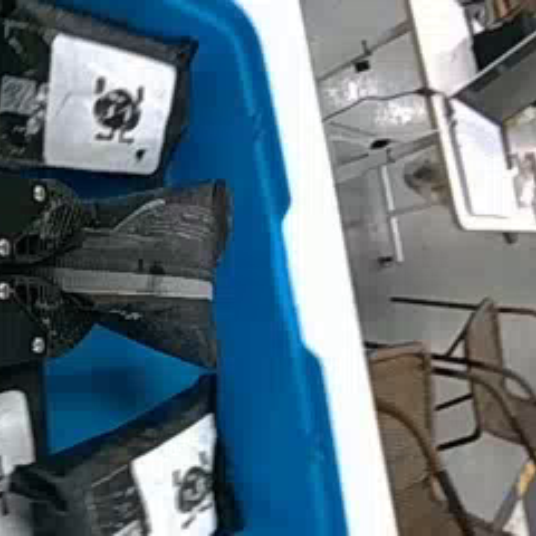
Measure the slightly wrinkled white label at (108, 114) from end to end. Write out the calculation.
Real size ≈ 5.5 cm
Edges: (102, 171), (115, 51)
Size in pixels = √((115 - 102)² + (171 - 51)²) = 121 px
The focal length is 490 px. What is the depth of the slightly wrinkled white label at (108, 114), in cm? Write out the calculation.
Distance from the camera = focal length · real size / size in pixels = 490 · 5.5 / 121 = 22.3 cm
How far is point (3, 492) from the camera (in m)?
0.173
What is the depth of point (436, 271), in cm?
268.2
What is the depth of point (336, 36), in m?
2.305
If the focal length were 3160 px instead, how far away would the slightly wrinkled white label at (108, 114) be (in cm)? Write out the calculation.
Distance from the camera = focal length · real size / size in pixels = 3160 · 5.5 / 121 = 143.6 cm
